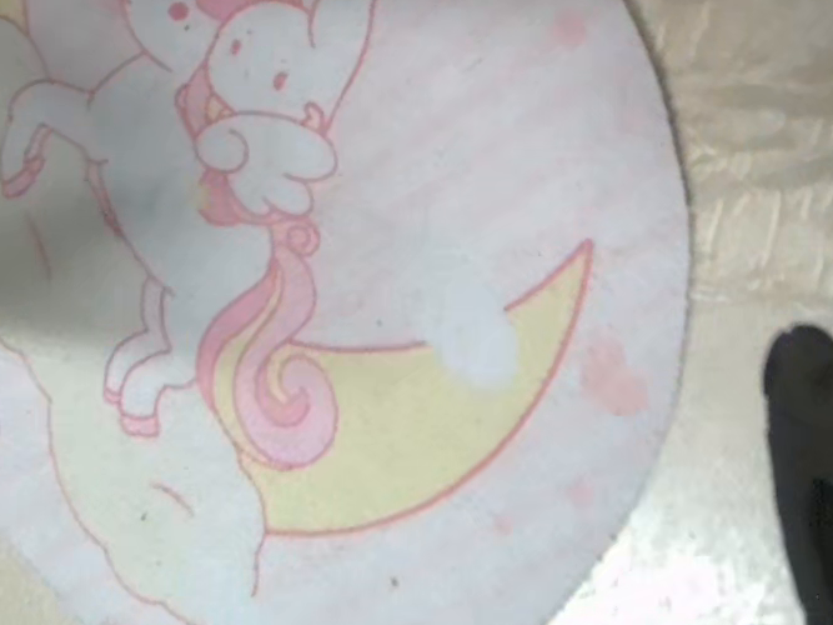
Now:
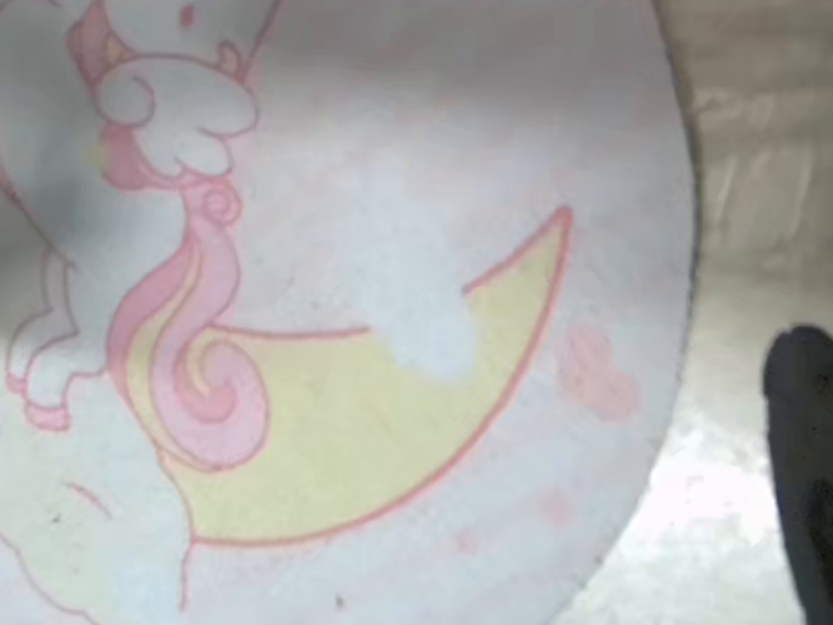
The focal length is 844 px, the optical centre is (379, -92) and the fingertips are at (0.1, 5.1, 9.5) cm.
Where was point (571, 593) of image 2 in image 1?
[590, 566]
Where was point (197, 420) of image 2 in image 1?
[274, 425]
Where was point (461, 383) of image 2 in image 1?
[502, 387]
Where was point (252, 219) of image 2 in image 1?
[328, 250]
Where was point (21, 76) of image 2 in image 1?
[132, 128]
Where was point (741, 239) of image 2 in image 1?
[726, 267]
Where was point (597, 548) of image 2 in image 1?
[612, 526]
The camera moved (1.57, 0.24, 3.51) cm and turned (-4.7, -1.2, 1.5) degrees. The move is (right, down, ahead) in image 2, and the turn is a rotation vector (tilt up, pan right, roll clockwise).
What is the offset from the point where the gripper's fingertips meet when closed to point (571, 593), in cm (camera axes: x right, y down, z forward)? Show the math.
In image 1: (590, 566)
Lens distortion: small
Corrected for the turn = (590, 566) rotated by (4.7, 1.2, -1.5) degrees = (612, 459)
Shift in y = 459 - 593 = -134 px
Pixels from centre = 459 - (-92) = 551 px
Depth = (focal length · move down - pixels from centre · move ahead) / shift = (844 · 0.24 - 551 · 3.51) / (-134) = (202.56 - 1934.01) / (-134) = -1731.45 / (-134) = 12.9 cm
Right of the camera ≈ 2.9 cm
Down from the camera ≈ 9.8 cm
Offset = (right, down, depth) - fingertips = (2.9, 9.8, 12.9) - (0.1, 5.1, 9.5) = (2.8, 4.7, 3.4) cm
Between the fingers? no
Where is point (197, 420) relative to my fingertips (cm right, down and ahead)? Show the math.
In image 1: (274, 425)
Lens distortion: small
Corrected for the turn = (274, 425) rotated by (4.7, 1.2, -1.5) degrees = (308, 335)
Shift in x = 308 - 197 = 111 px
Pixels from centre = 308 - 379 = -71 px
Depth = (focal length · move right - pixels from centre · move ahead) / shift = (844 · 1.57 - (-71) · 3.51) / 111 = (1325.08 - (-249.21)) / 111 = 1574.29 / 111 = 14.2 cm
Right of the camera ≈ -3.1 cm
Down from the camera ≈ 8.0 cm
Offset = (right, down, depth) - fingertips = (-3.1, 8.0, 14.2) - (0.1, 5.1, 9.5) = (-3.2, 2.9, 4.7) cm
Between the fingers? no
